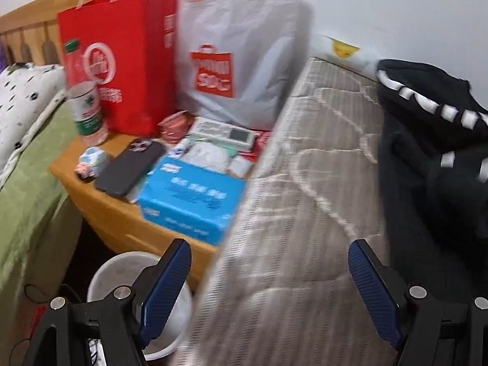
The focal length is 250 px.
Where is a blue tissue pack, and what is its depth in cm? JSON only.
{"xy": [194, 201], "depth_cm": 30.4}
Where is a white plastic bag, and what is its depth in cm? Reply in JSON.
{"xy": [238, 13], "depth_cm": 31.7}
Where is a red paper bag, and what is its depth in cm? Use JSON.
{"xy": [127, 35], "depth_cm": 28.8}
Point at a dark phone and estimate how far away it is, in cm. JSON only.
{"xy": [136, 160], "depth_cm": 37.1}
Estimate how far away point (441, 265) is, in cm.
16.9
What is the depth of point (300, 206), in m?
0.20
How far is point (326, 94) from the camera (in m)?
0.33
